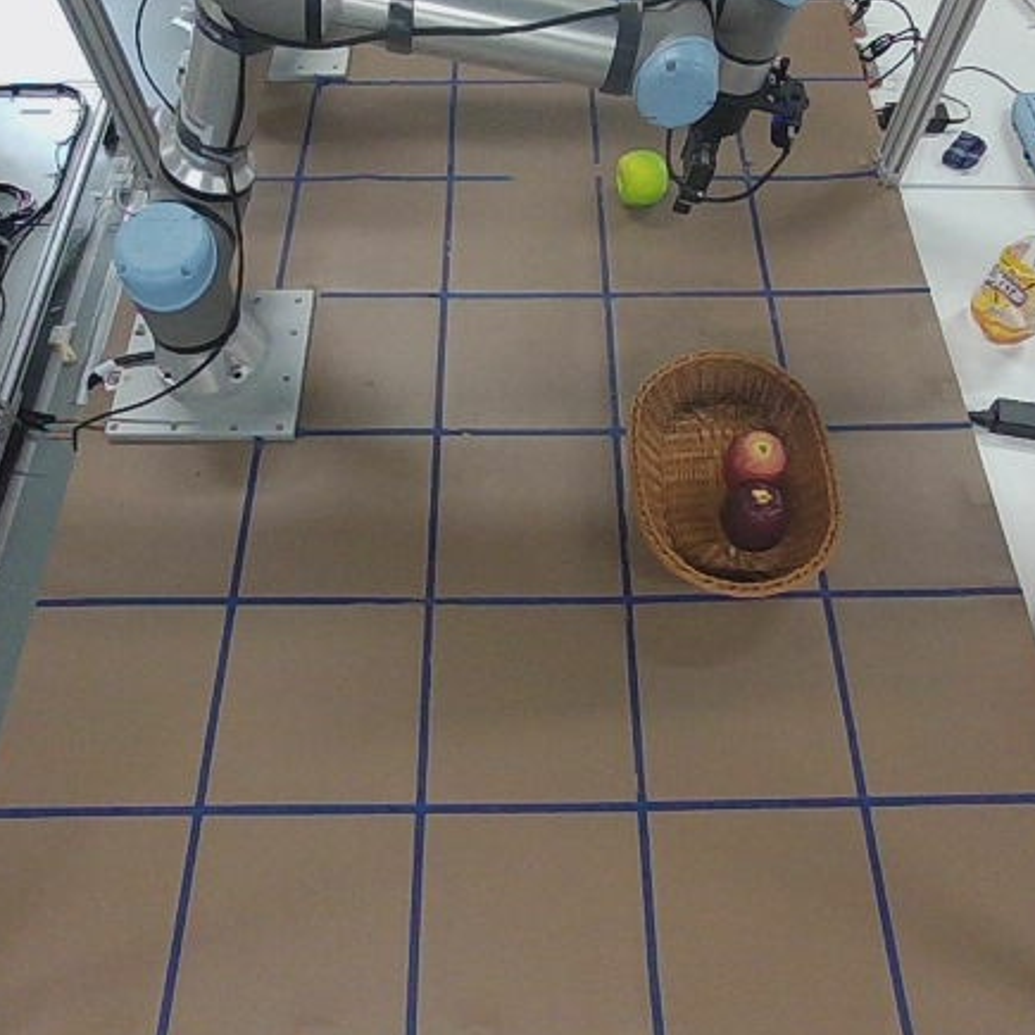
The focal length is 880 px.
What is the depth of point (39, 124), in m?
2.46
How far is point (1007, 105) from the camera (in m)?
1.60
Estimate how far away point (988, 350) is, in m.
1.33
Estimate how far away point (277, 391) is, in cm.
119.5
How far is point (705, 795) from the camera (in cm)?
94.9
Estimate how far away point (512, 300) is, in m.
1.29
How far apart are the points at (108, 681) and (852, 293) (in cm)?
112.5
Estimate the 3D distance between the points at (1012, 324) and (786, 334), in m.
0.37
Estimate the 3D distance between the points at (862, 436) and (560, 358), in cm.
42.0
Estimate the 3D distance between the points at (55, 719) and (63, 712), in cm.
1.0
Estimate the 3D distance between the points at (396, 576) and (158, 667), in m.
0.29
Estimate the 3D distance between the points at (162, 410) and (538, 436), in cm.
50.6
